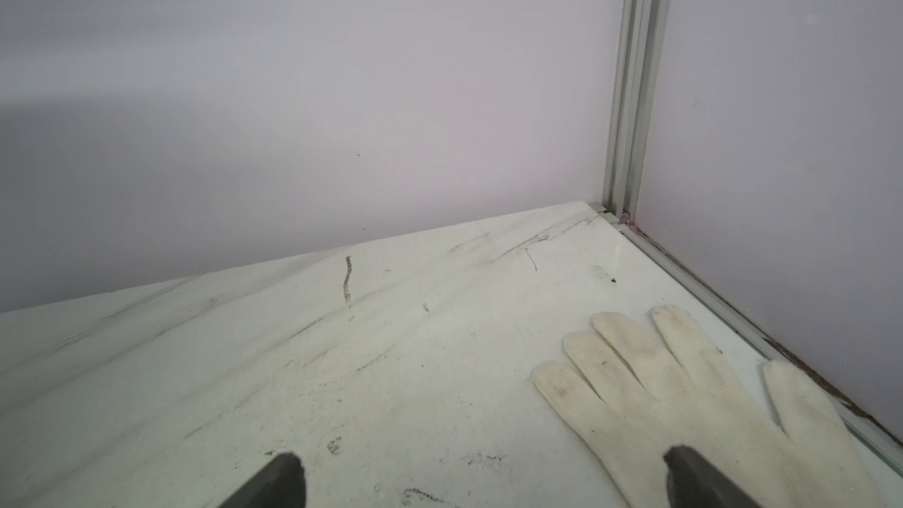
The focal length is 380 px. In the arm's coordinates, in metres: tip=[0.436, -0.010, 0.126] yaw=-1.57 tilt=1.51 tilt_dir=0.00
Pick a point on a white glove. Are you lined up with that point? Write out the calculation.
White glove: at (707, 421)
Spot straight below the gripper: below the picture
Error right in the picture ≈ 0.125 m
Error up in the picture ≈ 0.084 m
Picture right, in the arm's axes = (cos(yaw), sin(yaw)) = (cos(-1.57), sin(-1.57)) = (0.001, -1.000)
Picture up, in the arm's axes = (-sin(yaw), cos(yaw)) = (1.000, 0.001)
Move = error right · picture right + error up · picture up = 0.125 · (0.001, -1.000) + 0.084 · (1.000, 0.001) = (0.084, -0.125) m
Target = tip + move = (0.436, -0.010) + (0.084, -0.125) = (0.520, -0.135) m
Length of the move = √(0.084² + (-0.125)²) = 0.151 m
Lined up (within 0.02 m)? 0.151 ≥ 0.02, so no
